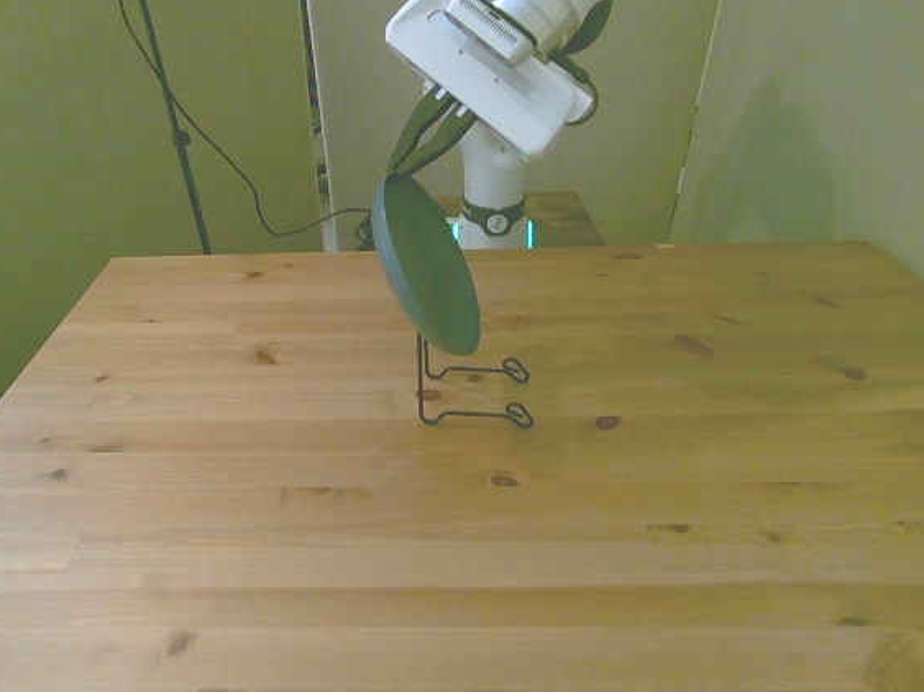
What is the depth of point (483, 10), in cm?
60.0
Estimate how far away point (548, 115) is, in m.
0.582
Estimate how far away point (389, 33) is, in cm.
62.0
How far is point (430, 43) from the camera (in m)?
0.609
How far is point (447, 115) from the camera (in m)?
0.609
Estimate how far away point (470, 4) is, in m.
0.592
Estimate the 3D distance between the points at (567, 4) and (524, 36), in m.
0.045
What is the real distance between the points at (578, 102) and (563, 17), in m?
0.076
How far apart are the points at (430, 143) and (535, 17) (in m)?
0.143
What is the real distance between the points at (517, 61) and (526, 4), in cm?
4.9
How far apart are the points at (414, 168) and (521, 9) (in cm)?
17.0
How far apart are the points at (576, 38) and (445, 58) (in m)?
0.183
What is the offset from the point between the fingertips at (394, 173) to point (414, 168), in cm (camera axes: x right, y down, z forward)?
1.9, -0.5, -0.1
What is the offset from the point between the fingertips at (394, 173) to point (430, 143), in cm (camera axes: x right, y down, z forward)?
3.5, -2.5, -1.8
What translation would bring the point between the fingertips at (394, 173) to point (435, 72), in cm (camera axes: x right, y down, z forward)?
3.9, -9.1, -2.1
